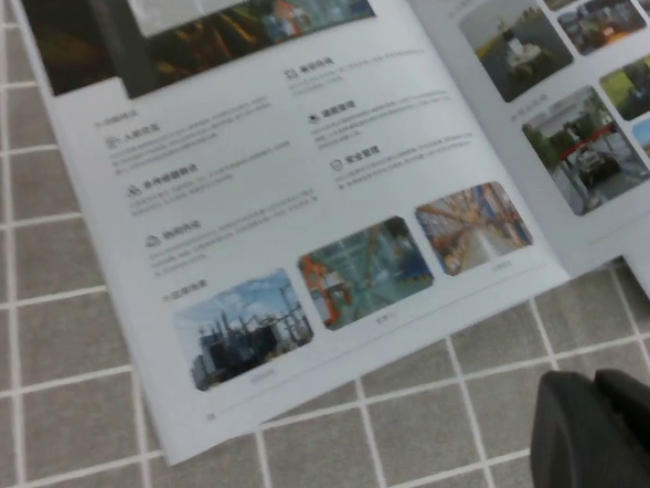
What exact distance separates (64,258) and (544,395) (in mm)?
264

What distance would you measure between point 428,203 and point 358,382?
0.101 metres

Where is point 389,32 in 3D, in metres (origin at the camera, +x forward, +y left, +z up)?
(0.396, -0.038, 0.125)

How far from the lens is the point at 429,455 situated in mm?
305

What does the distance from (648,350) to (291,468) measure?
0.193m

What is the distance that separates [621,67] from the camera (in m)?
0.372

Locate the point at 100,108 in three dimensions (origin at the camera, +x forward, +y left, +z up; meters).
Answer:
(0.352, 0.117, 0.071)

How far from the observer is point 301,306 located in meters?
0.316

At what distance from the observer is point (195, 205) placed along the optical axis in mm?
332

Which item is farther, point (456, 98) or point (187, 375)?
point (456, 98)

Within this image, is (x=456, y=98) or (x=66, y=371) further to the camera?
(x=456, y=98)

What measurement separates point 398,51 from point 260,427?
0.227 m

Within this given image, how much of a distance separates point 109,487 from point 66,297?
0.088 m

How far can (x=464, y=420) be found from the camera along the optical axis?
0.314m

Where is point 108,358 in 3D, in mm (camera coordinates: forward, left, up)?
(302, 97, -52)

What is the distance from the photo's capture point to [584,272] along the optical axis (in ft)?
1.145

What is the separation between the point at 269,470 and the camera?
0.292m

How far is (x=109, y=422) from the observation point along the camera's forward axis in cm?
29.1

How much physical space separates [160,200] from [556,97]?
0.223m

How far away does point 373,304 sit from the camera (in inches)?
12.68
